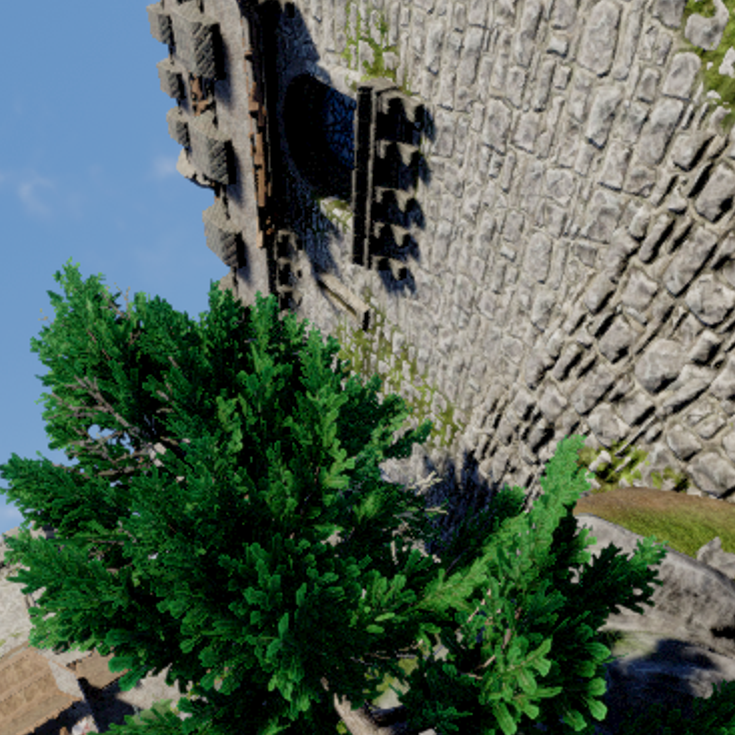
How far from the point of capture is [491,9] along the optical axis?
33.4ft

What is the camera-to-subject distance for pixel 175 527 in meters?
2.72

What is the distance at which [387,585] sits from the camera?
396 centimetres

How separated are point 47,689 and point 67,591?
121ft

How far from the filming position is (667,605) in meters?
6.80

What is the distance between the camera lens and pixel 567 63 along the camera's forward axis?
9.56m

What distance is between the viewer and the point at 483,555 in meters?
4.18

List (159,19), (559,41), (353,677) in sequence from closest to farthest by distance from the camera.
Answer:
(353,677) → (559,41) → (159,19)

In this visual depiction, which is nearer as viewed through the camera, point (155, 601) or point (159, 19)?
point (155, 601)

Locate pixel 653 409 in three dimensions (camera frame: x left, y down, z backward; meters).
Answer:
(-4.27, 0.65, -10.06)

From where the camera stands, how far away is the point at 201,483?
2664 millimetres

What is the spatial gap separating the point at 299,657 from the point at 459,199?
35.6 feet

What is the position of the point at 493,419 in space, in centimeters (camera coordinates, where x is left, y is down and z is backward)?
(-258, 111, -1368)

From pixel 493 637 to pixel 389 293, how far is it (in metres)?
12.6

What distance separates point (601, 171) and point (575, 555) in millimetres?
8093

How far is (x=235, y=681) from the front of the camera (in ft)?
9.40

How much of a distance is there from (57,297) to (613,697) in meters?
6.58

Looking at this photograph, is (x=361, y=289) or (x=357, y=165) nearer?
(x=357, y=165)

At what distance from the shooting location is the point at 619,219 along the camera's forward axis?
32.6ft

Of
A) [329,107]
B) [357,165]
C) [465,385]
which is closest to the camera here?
[357,165]

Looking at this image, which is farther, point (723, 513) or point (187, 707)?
point (723, 513)

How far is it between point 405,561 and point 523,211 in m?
8.43

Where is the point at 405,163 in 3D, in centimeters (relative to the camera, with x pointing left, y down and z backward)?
(-69, -402, -1287)
